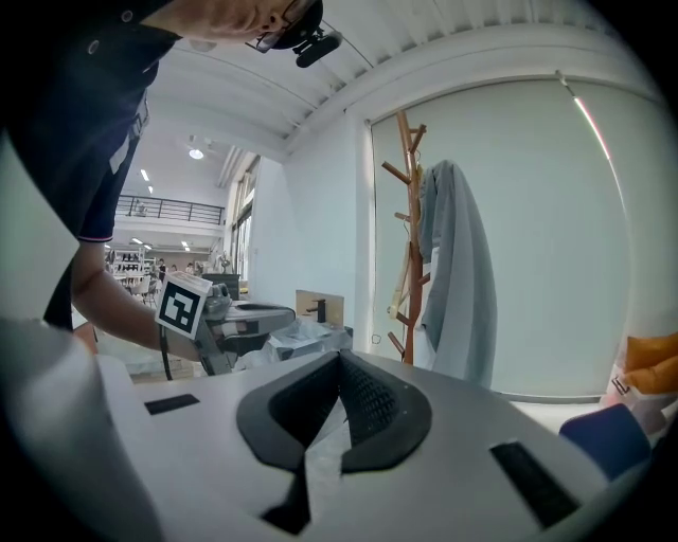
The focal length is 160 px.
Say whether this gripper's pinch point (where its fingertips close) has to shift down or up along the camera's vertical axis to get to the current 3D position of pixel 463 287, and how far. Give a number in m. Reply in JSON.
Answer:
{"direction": "up", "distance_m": 0.034}

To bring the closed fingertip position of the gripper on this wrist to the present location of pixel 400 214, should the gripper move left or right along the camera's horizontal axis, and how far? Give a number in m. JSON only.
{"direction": "right", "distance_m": 0.198}

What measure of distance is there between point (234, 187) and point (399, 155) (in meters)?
6.014

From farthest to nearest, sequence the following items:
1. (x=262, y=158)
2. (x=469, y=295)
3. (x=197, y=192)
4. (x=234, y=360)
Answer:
1. (x=197, y=192)
2. (x=262, y=158)
3. (x=234, y=360)
4. (x=469, y=295)

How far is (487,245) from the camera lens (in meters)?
0.162

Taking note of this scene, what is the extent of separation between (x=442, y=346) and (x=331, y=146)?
1.661 metres

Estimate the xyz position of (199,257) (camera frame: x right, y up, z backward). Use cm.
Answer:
(-504.2, 48.9, -470.3)

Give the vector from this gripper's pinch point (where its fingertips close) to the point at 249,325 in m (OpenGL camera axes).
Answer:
(-0.121, -0.024, -0.097)

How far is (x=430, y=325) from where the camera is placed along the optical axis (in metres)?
0.206

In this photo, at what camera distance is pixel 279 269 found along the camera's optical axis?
180.3 cm

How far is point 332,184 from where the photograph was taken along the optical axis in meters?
1.222

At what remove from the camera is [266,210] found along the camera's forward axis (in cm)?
219.9

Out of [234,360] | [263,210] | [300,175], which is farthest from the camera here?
[263,210]

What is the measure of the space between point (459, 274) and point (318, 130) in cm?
200.1

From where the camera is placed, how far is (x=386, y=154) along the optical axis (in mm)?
1114

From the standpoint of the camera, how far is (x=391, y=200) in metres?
1.098

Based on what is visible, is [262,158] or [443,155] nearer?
[443,155]

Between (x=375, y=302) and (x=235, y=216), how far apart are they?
18.520 ft

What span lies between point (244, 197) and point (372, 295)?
5128 millimetres

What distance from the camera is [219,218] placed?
4996 millimetres

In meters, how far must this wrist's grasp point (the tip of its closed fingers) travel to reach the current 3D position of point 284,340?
1.113

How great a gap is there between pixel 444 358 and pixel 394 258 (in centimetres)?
97.2

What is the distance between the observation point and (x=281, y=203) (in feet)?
6.065

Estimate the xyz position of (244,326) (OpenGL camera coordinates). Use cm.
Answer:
(-13.4, -7.8, -20.0)

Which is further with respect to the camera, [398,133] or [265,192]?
[265,192]

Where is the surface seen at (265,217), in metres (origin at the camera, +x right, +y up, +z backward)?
(-1.101, 0.800, -2.194)

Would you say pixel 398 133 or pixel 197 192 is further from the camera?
pixel 197 192
